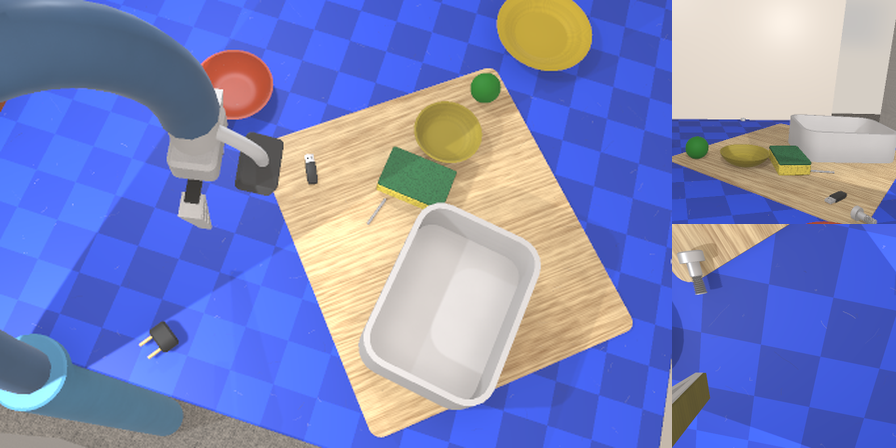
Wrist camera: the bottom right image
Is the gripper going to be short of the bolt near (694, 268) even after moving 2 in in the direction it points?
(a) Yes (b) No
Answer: (a) Yes
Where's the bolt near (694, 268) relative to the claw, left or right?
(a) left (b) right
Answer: (a) left
